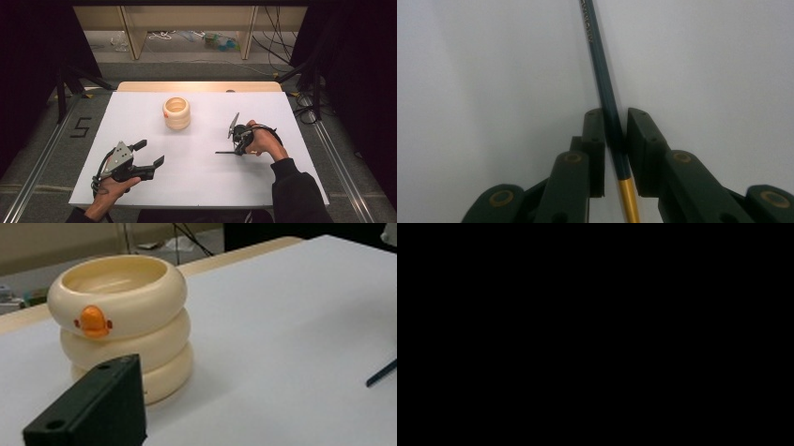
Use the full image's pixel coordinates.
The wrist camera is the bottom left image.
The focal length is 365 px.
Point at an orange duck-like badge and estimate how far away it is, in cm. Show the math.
Pixel: (91, 322)
Edge pixels: (82, 309), (104, 336)
Apparent span = √((104 - 82)² + (336 - 309)²) = 35 px
Physical span ≈ 2.2 cm
Depth = focal length × physical span / apparent span = 365 × 2.2 / 35 = 22.9 cm
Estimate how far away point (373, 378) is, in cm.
32.9
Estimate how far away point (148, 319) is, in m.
0.256
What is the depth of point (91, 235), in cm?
154.0
